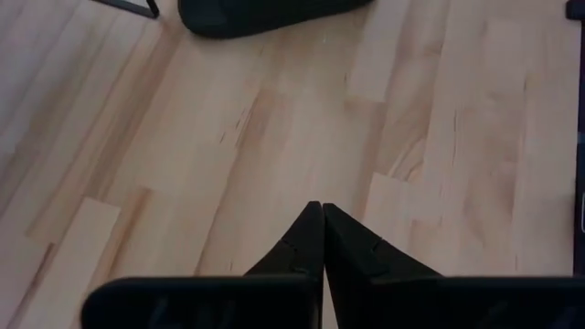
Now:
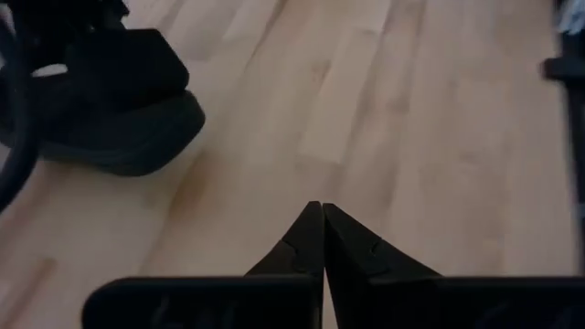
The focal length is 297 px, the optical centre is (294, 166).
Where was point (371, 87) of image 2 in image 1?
[407, 30]
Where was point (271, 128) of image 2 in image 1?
[318, 71]
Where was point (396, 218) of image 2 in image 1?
[431, 148]
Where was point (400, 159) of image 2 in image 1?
[434, 98]
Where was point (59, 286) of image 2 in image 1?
[159, 210]
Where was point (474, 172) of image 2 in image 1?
[497, 108]
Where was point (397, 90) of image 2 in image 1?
[431, 32]
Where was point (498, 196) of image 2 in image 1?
[516, 128]
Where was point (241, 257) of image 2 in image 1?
[306, 182]
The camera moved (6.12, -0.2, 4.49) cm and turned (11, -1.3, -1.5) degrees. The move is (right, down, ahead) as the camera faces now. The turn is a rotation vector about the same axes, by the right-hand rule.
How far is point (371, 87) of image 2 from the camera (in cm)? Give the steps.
Same point in image 1: (407, 30)
Lens distortion: small
Without the rotation = (407, 30) rotated by (-11, 1.3, 1.5) degrees = (410, 96)
Parallax in x = 410 - 371 = 39 px
Pixels from centre = 410 - 294 = 116 px
Depth = (focal length × move right - pixels from centre × move ahead) / parallax = (297 × 6.12 - 116 × 4.49) / 39 = (1817.64 - 520.84) / 39 = 1296.8 / 39 = 33.3 cm
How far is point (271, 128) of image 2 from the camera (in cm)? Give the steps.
Same point in image 1: (318, 71)
Lens distortion: small
Without the rotation = (318, 71) rotated by (-11, 1.3, 1.5) degrees = (325, 131)
Parallax in x = 325 - 271 = 54 px
Pixels from centre = 325 - 294 = 31 px
Depth = (focal length × move right - pixels from centre × move ahead) / parallax = (297 × 6.12 - 31 × 4.49) / 54 = (1817.64 - 139.19) / 54 = 1678.45 / 54 = 31.1 cm
